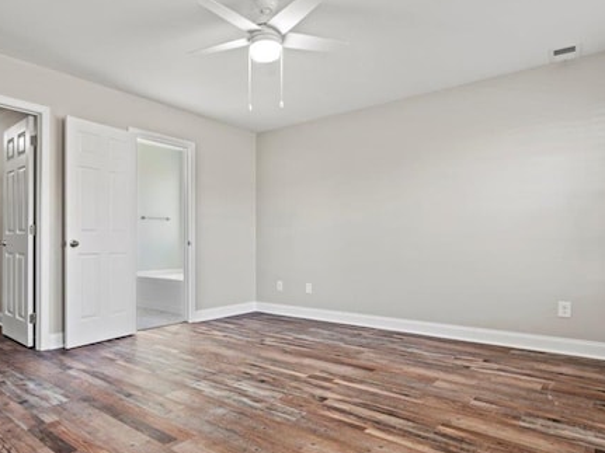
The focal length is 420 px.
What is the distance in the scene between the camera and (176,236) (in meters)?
7.10

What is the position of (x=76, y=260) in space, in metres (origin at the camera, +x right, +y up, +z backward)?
(-2.06, -0.31, -3.54)

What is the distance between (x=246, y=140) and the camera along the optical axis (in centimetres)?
568

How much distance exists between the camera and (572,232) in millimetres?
3797

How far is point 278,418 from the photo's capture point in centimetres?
220

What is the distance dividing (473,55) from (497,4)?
771 millimetres

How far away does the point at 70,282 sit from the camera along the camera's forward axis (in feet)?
11.4

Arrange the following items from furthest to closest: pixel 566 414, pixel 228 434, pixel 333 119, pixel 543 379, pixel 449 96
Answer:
pixel 333 119
pixel 449 96
pixel 543 379
pixel 566 414
pixel 228 434

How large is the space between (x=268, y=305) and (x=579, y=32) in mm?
4156

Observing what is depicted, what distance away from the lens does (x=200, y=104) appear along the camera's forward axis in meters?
4.54

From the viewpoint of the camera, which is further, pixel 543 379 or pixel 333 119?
pixel 333 119

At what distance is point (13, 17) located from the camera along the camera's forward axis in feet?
8.61

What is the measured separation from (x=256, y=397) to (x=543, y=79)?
141 inches

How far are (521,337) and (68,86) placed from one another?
4684 millimetres

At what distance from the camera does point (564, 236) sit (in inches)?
150

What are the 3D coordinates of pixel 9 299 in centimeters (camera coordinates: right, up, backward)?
(-290, -72, -376)

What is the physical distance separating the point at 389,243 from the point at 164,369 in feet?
9.09

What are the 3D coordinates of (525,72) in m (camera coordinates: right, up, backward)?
(1.94, 1.36, -4.01)

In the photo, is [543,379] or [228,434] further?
[543,379]

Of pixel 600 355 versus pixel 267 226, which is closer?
pixel 600 355

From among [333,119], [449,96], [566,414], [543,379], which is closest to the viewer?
[566,414]

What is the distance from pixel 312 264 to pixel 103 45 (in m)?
3.32

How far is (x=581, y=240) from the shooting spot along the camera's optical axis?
12.3 feet
